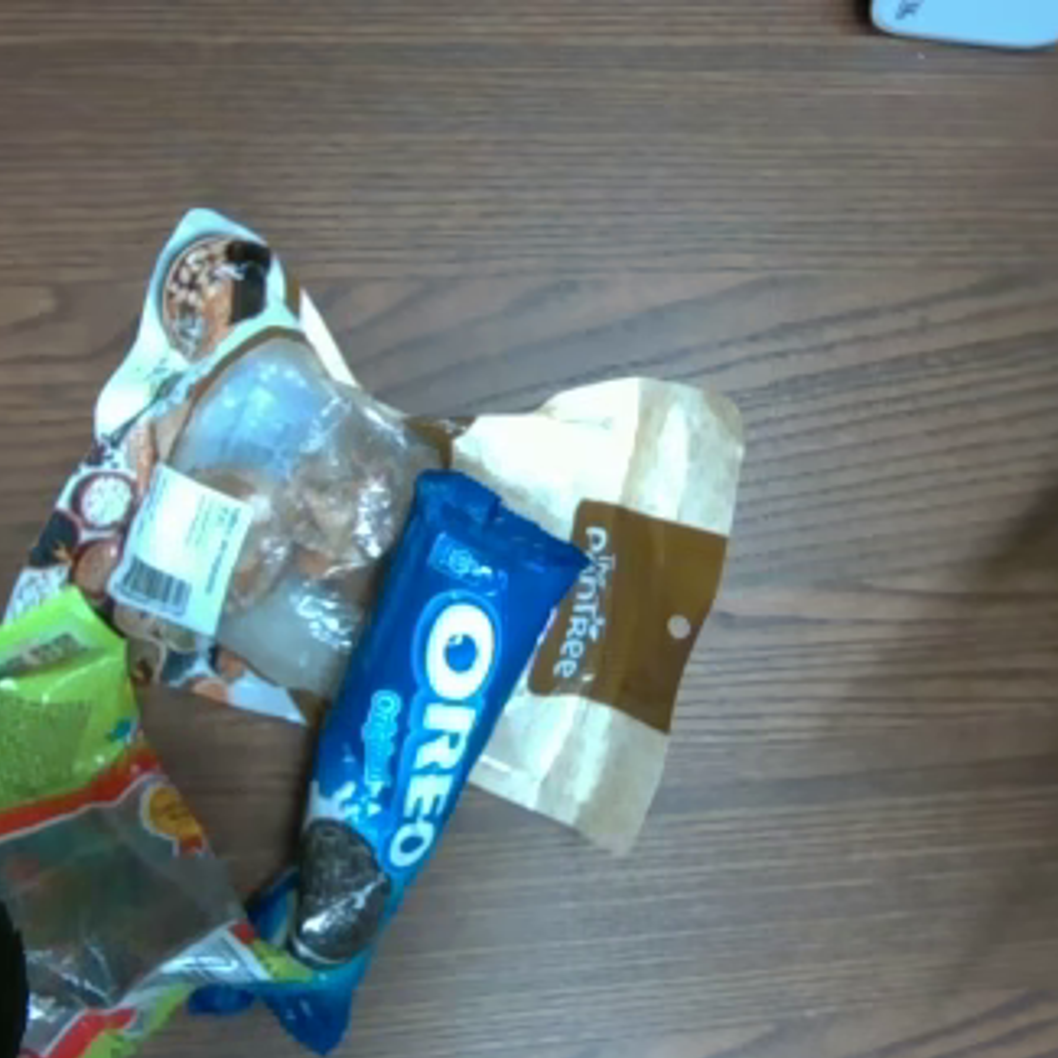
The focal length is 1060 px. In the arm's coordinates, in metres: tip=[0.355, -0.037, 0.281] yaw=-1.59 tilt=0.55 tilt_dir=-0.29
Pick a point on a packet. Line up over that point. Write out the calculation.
Packet: pixel (239, 418)
Spot straight below the gripper: (438, 752)
Gap right in the picture: about -0.063 m
Gap up in the picture: about 0.103 m
Picture right, in the arm's axes = (cos(yaw), sin(yaw)) = (cos(-1.59), sin(-1.59)) = (-0.019, -1.000)
Picture up, in the arm's axes = (-sin(yaw), cos(yaw)) = (1.000, -0.019)
Move = gap right * picture right + gap up * picture up = -0.063 * (-0.019, -1.000) + 0.103 * (1.000, -0.019) = (0.104, 0.061) m
New position = tip + move = (0.355, -0.037) + (0.104, 0.061) = (0.459, 0.024) m
Distance to move = sqrt(0.104^2 + 0.061^2) = 0.121 m
Lined up before moving (within 0.02 m)? 0.121 >= 0.02, so no
